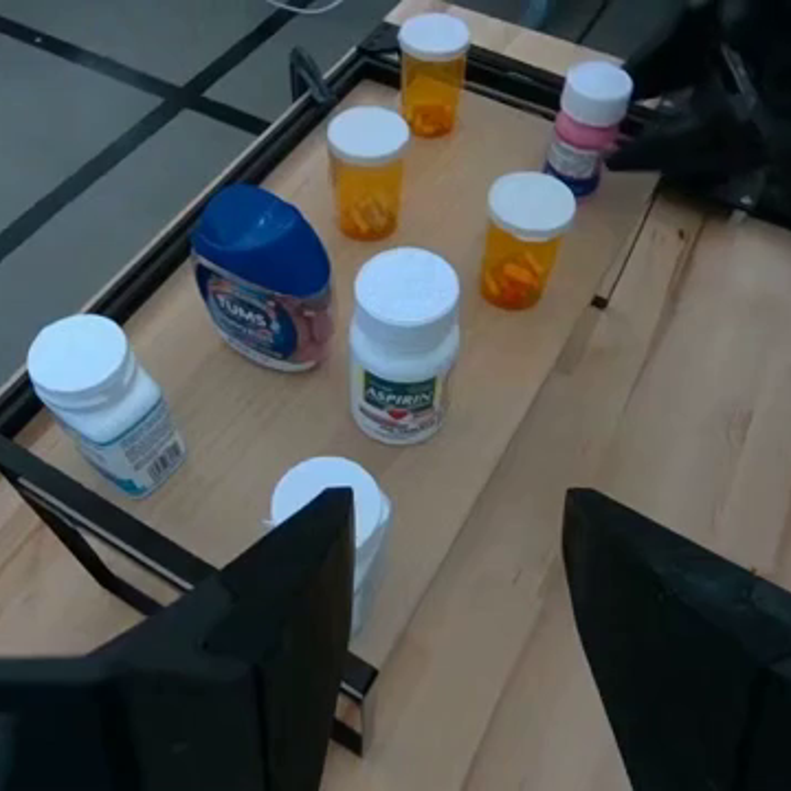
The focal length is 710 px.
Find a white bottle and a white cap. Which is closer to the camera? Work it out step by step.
White bottle: pixel (97, 392), depth ≈ 27.8 cm
White cap: pixel (449, 42), depth ≈ 44.4 cm
Comparison: 27.8 < 44.4
Answer: white bottle
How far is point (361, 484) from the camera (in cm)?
25.5
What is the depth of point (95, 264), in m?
1.707
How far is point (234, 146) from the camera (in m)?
1.964
